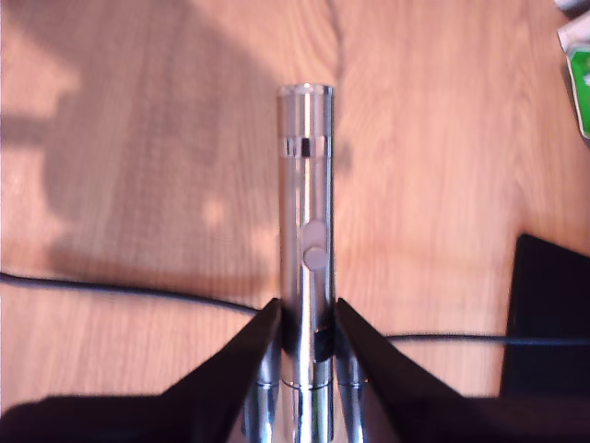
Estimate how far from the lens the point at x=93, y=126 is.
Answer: Roughly 21.2 centimetres
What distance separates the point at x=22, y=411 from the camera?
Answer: Roughly 5.5 centimetres
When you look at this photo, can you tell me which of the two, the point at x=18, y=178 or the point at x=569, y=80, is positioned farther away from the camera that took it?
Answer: The point at x=569, y=80
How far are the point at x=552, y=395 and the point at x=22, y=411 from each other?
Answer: Roughly 31.1 centimetres
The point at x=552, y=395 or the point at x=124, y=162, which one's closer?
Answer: The point at x=124, y=162
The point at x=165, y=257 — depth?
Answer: Roughly 21.4 centimetres
